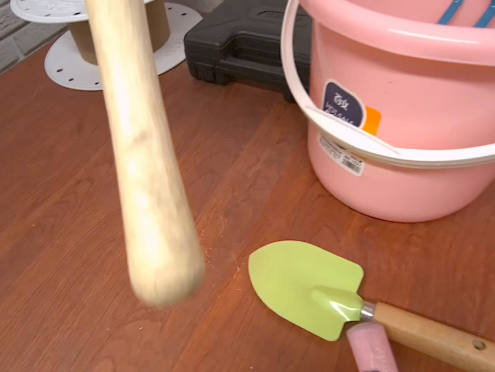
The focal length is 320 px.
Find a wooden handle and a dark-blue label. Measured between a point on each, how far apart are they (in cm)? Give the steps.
Wooden handle: at (466, 351), depth ≈ 20.9 cm
Dark-blue label: at (344, 106), depth ≈ 23.2 cm
Gap in the image plane ≈ 17.4 cm
Depth gap = 23.2 - 20.9 = 2.3 cm
Distance = √(gap in the image plane² + depth gap²) = √(17.4² + 2.3²) = 17.6 cm
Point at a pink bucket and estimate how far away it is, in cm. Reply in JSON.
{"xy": [425, 91], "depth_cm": 18.6}
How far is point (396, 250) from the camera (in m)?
0.292
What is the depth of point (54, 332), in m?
0.286
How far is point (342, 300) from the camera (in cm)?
25.8
